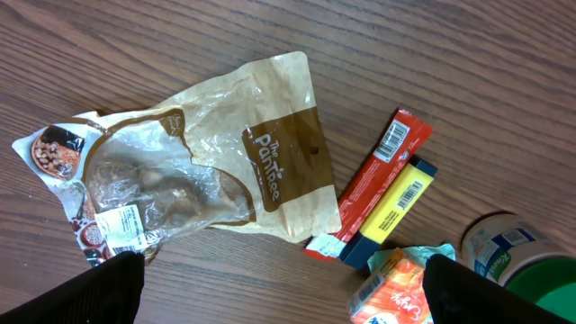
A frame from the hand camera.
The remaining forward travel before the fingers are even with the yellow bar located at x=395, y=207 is 5.4 inches.
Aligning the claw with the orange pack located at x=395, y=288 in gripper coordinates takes 3.6 inches right and 5.1 inches down.
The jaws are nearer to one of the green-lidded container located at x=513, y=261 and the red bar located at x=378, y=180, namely the red bar.
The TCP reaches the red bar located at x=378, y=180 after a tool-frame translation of 3.0 inches right, 1.7 inches down and 5.6 inches forward.
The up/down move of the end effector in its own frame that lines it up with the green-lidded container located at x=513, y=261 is 3.5 inches down.
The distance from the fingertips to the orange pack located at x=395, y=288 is 7.5 inches.
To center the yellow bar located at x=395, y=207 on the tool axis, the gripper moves 3.6 inches right and 2.7 inches down.
